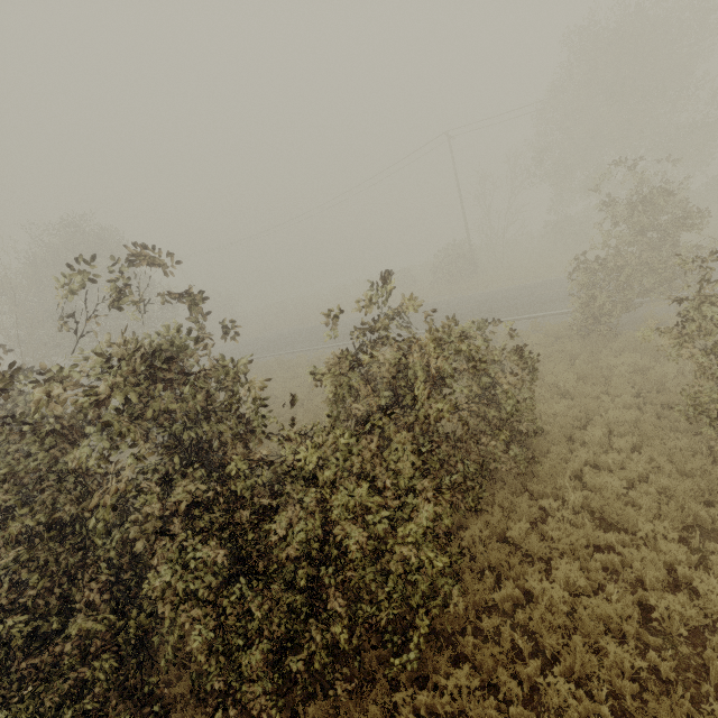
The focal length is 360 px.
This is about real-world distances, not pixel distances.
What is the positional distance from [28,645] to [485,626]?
757 centimetres

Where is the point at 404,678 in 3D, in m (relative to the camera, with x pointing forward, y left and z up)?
(5.79, -0.73, -5.15)

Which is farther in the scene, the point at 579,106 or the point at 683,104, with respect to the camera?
the point at 579,106

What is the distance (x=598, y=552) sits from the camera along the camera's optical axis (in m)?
6.89

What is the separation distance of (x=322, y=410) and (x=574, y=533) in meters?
11.1

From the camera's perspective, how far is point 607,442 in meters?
9.30

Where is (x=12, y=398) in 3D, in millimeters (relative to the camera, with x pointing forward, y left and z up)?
(8000, 7713, -887)

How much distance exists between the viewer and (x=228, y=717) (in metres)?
5.78

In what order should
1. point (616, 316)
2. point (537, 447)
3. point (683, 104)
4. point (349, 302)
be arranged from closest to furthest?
point (537, 447), point (616, 316), point (683, 104), point (349, 302)

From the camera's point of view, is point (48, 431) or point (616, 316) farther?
point (616, 316)

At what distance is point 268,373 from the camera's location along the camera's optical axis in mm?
24875

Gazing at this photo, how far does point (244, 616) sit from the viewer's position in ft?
18.6

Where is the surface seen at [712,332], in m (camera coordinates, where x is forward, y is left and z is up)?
(6.83, -6.74, 0.50)

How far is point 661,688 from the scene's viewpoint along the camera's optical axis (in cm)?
493

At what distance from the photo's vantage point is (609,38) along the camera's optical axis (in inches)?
810

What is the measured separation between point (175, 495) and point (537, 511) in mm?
7309

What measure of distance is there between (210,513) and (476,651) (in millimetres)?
4680

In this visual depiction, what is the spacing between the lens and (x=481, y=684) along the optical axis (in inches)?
220

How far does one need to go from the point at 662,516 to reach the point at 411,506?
538 centimetres

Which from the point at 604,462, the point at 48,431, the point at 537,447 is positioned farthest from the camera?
the point at 537,447

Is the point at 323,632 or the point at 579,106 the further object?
the point at 579,106

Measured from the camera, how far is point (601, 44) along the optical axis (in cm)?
2153

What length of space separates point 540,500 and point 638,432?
370cm
